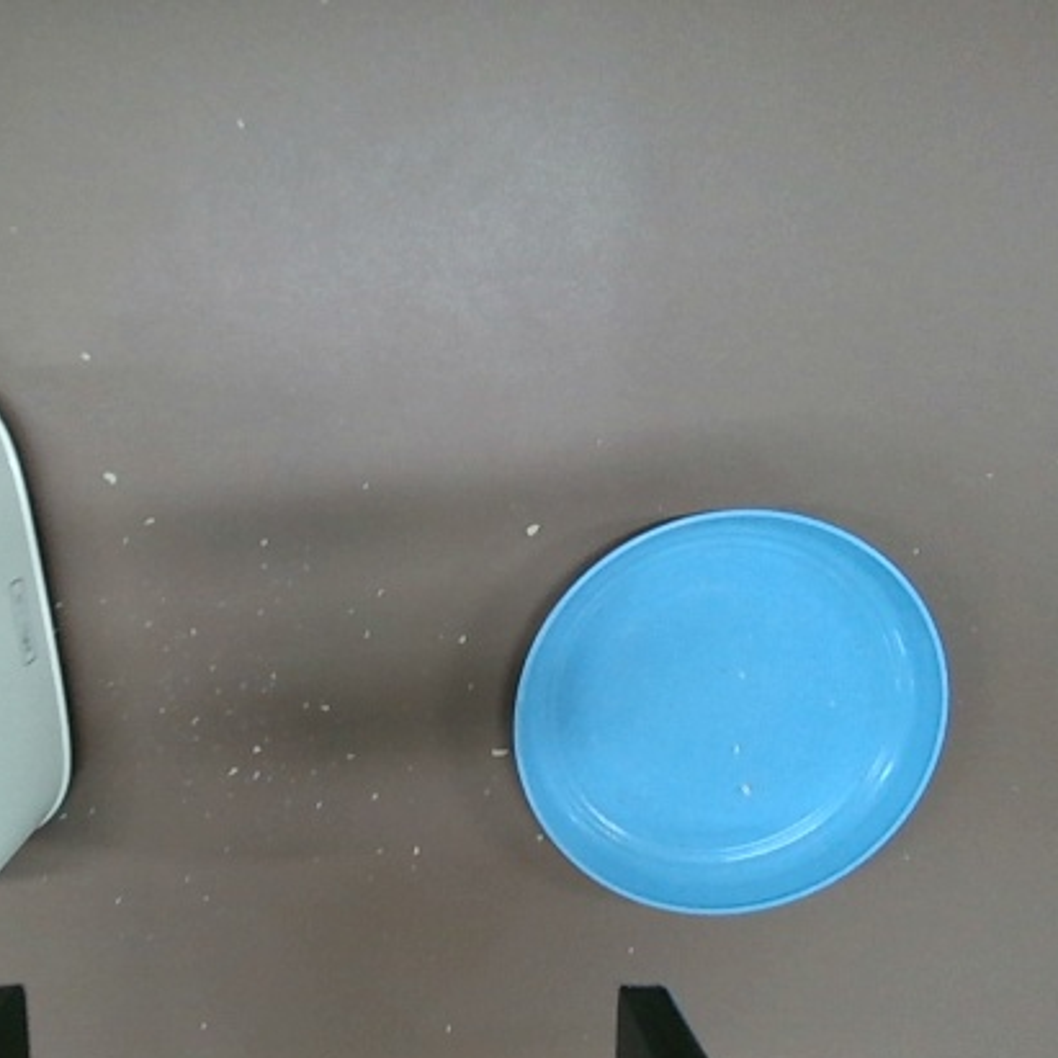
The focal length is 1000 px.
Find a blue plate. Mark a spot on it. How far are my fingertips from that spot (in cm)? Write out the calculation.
Where the fingertips would meet: at (327, 1005), depth ≈ 16.4 cm
Blue plate: at (732, 719), depth ≈ 47.7 cm
Forward = object depth − fingertip depth = 47.7 − 16.4 = 31.3 cm
Right of the fingertips ≈ 17.4 cm
Down from the fingertips ≈ -1.9 cm
Distance = √(forward² + right² + down²) = √(31.3² + 17.4² + (-1.9)²) = 35.9 cm
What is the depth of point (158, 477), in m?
0.461
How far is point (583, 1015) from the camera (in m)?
0.531
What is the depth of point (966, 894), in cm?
50.5
